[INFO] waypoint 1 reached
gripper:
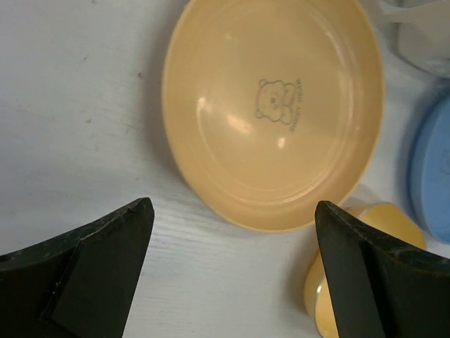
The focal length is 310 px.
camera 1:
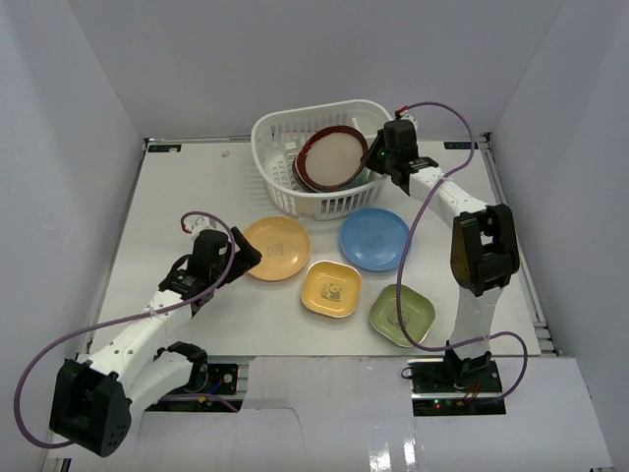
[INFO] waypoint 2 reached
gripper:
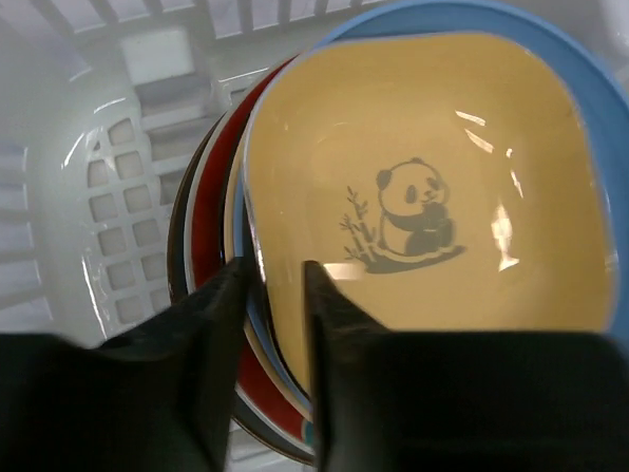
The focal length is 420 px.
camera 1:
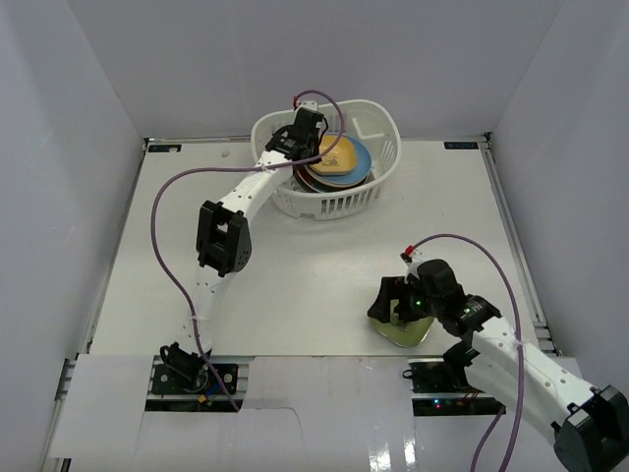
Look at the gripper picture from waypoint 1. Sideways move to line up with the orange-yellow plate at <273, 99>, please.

For the orange-yellow plate at <273, 99>: 2.8 centimeters to the right.

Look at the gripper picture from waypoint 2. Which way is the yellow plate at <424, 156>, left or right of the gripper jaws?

It's right for the yellow plate at <424, 156>.

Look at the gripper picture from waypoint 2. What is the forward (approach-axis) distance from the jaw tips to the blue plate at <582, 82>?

The blue plate at <582, 82>: 7.8 centimeters.

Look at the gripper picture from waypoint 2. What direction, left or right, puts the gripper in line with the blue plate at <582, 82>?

Should be right.

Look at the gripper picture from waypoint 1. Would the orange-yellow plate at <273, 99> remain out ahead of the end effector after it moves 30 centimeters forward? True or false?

False.

